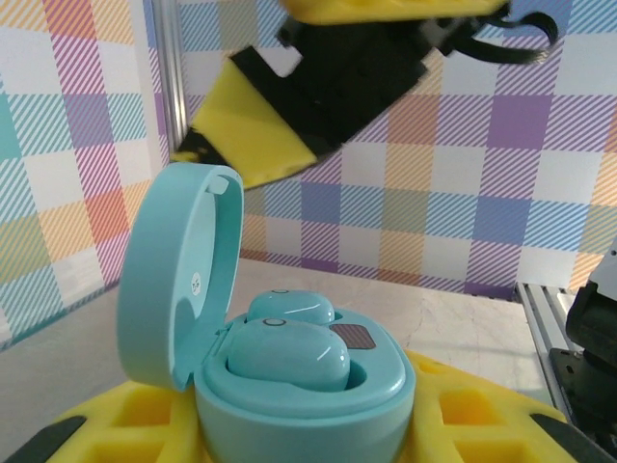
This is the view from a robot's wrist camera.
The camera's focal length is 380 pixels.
the earbud at (303, 354) measured length - 19 mm
estimated depth of the earbud at (303, 354) - 58 mm
